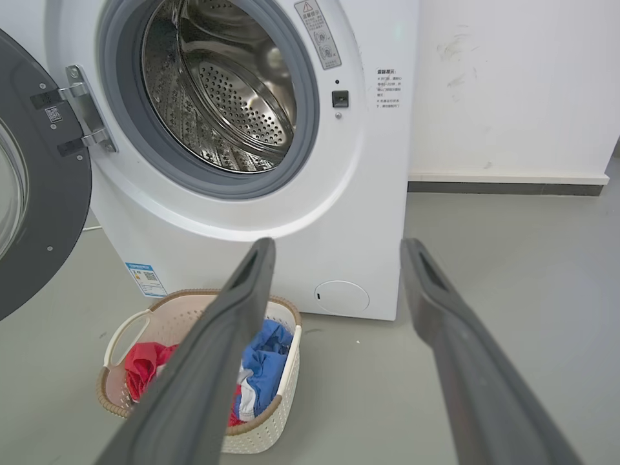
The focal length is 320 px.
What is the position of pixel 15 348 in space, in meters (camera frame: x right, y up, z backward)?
(-0.698, -0.275, -0.774)

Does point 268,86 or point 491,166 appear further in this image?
point 491,166

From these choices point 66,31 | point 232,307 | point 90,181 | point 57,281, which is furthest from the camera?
point 57,281

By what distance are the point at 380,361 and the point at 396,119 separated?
1.543ft

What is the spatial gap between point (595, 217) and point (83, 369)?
1.426 meters

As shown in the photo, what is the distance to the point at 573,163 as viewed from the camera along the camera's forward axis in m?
0.944

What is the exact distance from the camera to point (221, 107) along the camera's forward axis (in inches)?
33.35

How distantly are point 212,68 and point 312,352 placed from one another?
72.1 cm

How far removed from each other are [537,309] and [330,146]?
2.011ft

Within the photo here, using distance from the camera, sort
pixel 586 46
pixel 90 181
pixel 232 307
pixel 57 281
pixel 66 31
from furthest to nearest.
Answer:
pixel 57 281 → pixel 586 46 → pixel 90 181 → pixel 66 31 → pixel 232 307

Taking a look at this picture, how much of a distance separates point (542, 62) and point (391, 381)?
0.918 metres

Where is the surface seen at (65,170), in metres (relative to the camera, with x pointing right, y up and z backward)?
(-0.381, 0.097, -0.512)

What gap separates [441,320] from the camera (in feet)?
0.262

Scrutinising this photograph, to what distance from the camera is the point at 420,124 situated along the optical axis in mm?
958

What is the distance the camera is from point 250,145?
2.842ft

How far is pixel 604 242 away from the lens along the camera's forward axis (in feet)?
2.701

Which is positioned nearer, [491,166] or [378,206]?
[378,206]

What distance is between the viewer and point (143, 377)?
529mm

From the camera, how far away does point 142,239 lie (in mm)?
675

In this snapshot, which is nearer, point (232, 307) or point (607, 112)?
point (232, 307)

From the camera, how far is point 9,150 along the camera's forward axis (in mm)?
444

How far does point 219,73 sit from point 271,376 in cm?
71.7

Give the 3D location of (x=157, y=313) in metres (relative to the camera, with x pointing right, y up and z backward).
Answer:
(-0.287, -0.153, -0.619)
